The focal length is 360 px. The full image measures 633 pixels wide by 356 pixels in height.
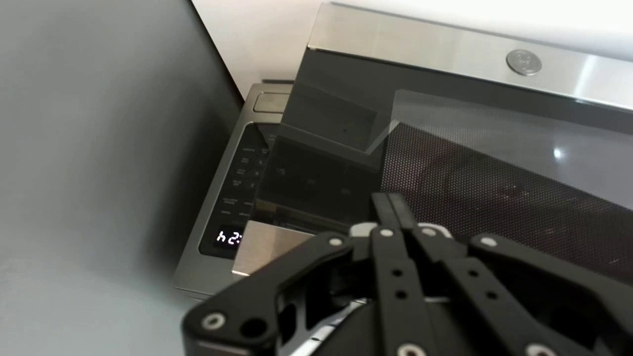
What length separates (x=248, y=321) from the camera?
0.09 meters

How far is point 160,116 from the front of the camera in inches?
16.33

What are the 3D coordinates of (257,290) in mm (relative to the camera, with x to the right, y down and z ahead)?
(-16, 29, 96)

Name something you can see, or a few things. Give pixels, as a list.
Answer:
- microwave door (474, 148)

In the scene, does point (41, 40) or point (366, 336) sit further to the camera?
point (41, 40)

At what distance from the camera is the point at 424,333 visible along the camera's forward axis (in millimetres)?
73

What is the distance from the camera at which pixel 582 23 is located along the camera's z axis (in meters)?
0.33

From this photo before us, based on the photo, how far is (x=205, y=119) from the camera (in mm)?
497

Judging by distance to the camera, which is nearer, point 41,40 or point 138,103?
point 41,40

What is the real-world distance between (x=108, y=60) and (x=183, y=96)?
11.1cm

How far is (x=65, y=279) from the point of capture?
0.34m

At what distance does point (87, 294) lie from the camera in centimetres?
35.9

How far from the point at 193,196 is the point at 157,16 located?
223 millimetres

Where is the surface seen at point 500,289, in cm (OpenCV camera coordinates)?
(4.5, 2.8, 9.0)

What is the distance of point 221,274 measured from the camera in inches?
14.25

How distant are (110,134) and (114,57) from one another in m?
0.07

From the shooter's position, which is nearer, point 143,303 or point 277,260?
point 277,260

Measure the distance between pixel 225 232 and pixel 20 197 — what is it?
174 mm
